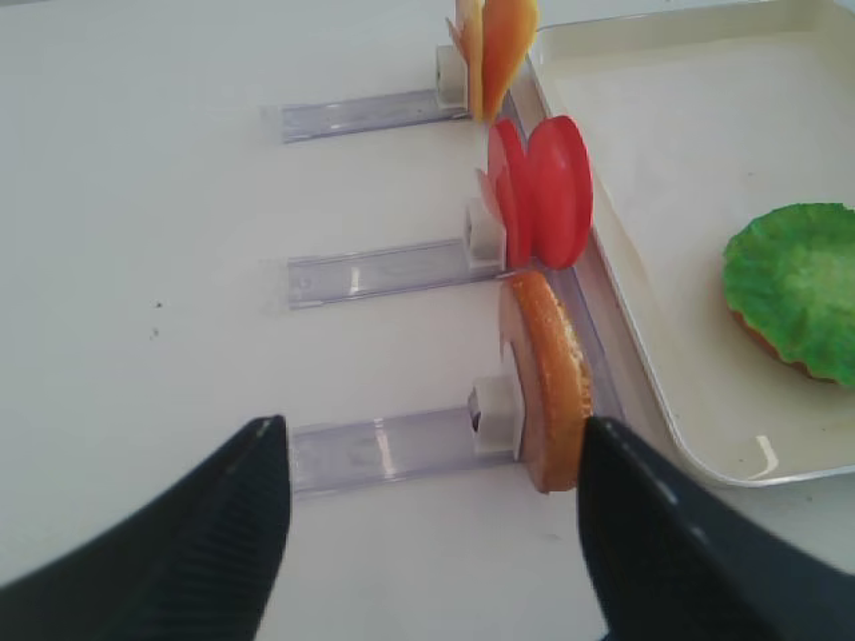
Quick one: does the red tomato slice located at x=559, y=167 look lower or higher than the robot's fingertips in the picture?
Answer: higher
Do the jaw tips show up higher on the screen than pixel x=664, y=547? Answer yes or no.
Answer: yes
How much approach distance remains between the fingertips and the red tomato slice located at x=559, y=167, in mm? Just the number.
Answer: 229
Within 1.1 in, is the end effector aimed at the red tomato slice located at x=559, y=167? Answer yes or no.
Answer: no
